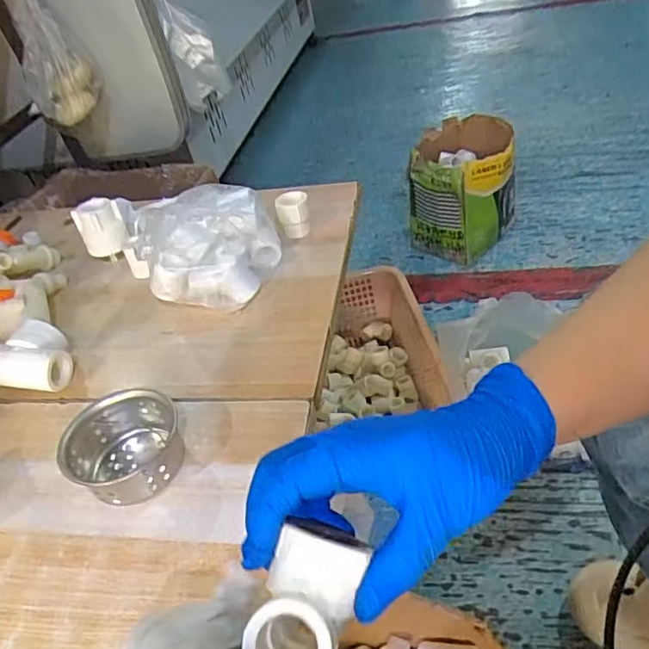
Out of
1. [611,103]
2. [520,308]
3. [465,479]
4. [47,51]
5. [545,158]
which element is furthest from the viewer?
[611,103]

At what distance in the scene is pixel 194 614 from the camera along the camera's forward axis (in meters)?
0.233

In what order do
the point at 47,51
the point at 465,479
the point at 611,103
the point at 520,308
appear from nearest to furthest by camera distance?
the point at 465,479 < the point at 520,308 < the point at 47,51 < the point at 611,103

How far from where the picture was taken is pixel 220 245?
0.507 metres

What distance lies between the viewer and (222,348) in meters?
0.470

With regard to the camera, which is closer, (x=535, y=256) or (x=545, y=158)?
(x=535, y=256)

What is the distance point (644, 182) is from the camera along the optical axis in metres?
1.380

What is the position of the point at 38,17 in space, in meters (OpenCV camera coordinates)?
(-0.508, -0.545, 0.997)

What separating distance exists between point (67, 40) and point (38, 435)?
89.9 centimetres

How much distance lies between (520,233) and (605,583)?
827 millimetres

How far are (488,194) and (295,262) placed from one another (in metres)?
0.737

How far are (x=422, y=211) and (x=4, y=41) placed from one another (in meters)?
0.892

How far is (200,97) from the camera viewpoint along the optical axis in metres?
1.419

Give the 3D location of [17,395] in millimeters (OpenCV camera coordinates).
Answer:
(-249, 58, 455)

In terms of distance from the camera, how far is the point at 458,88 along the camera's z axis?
2.064 metres

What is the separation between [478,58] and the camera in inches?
88.65

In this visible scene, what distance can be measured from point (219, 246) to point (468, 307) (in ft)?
2.458

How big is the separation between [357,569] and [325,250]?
379mm

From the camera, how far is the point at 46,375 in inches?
17.62

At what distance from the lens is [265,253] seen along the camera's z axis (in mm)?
542

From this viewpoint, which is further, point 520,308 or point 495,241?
point 495,241

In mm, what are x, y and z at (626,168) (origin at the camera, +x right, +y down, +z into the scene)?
(774, -401, 1441)

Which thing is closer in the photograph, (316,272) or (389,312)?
(316,272)
